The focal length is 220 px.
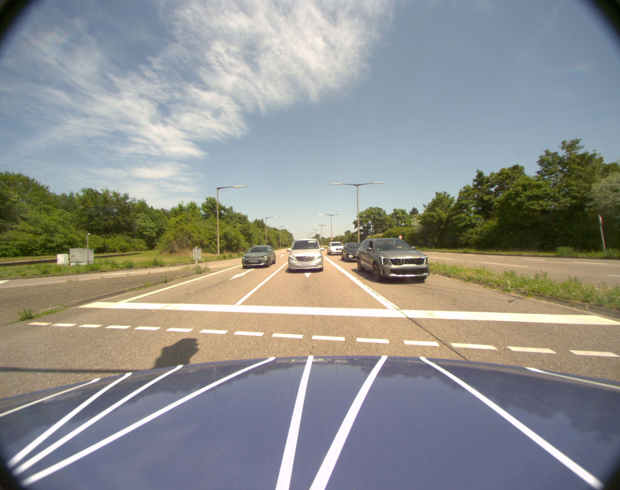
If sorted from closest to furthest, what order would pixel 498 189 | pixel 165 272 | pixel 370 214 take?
pixel 165 272
pixel 498 189
pixel 370 214

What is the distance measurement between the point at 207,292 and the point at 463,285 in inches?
364

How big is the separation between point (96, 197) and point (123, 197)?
4.33 meters

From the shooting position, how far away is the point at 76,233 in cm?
3554

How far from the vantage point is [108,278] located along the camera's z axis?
1229 cm

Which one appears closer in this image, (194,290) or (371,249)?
(194,290)

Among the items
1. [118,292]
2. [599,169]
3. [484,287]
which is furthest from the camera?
[599,169]

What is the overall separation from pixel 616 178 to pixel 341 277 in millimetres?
23155

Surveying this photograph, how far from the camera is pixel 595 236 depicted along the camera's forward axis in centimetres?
1789

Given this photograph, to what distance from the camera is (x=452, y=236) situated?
1204 inches

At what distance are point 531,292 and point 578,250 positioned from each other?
2123 cm

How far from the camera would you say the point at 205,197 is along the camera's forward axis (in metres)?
39.2

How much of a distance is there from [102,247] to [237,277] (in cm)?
4174

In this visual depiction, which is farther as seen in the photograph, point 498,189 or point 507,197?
point 498,189

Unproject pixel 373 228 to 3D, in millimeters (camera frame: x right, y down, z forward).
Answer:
(21561, -6352, 74890)

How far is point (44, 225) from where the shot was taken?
31.0 meters

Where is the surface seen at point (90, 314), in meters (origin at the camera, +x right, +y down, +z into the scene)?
(-5.85, 1.76, 5.76)

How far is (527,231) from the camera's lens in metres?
21.5

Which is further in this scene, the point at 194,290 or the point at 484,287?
the point at 194,290

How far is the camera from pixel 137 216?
50978 mm

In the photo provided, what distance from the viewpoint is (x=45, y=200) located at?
127 ft

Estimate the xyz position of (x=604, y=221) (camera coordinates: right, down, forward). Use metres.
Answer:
(22.79, -1.99, 16.90)

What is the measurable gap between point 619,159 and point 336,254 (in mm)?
24749
